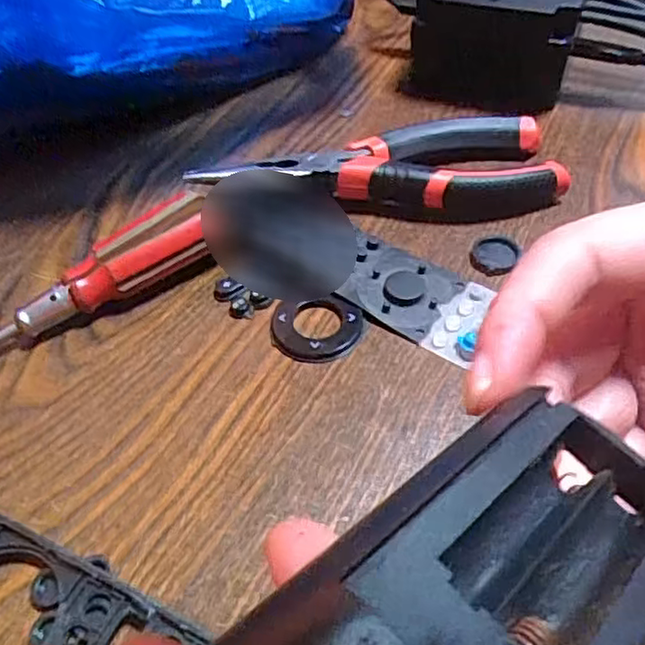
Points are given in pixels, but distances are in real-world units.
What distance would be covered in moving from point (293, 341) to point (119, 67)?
0.530 feet

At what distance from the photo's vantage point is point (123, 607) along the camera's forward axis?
17.8cm

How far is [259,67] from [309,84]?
0.027m

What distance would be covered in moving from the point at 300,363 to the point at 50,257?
0.124 metres

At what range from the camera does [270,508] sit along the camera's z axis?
0.200m

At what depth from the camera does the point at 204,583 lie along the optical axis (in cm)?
18.6

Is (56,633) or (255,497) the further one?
(255,497)

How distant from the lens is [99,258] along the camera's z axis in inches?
9.72

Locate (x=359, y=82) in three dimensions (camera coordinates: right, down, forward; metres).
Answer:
(0.020, -0.127, 0.348)

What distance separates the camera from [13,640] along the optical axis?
0.179 meters

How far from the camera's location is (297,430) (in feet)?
0.714

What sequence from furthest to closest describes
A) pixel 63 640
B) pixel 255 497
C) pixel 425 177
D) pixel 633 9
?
1. pixel 633 9
2. pixel 425 177
3. pixel 255 497
4. pixel 63 640

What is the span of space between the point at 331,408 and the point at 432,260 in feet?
0.265

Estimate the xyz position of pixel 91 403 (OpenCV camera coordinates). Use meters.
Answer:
(-0.080, 0.028, 0.229)

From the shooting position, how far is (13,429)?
22.4 cm

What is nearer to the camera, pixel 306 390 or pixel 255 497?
pixel 255 497

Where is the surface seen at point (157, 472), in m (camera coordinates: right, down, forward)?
(-0.053, 0.048, 0.210)

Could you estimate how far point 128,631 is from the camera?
17.9 cm

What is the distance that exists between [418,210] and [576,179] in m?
0.075

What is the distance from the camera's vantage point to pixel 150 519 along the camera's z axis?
200mm

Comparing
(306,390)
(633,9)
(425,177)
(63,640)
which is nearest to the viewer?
(63,640)

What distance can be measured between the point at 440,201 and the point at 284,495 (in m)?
0.139
